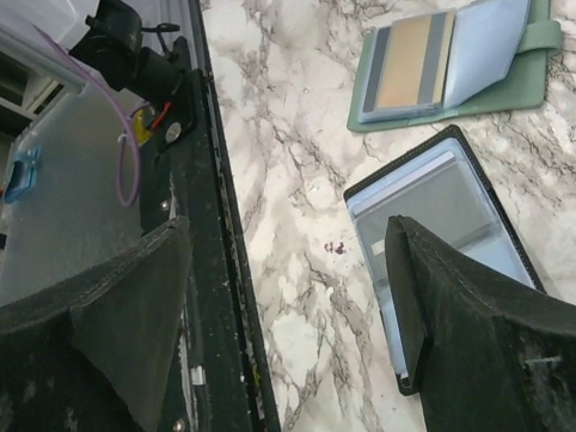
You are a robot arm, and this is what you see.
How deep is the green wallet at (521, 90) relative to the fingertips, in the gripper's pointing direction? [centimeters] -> Approximately 16.5 cm.
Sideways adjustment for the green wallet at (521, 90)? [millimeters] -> I'd say 153 mm to the right.
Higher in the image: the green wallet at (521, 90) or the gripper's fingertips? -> The green wallet at (521, 90) is higher in the image.
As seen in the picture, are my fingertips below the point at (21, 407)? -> No.
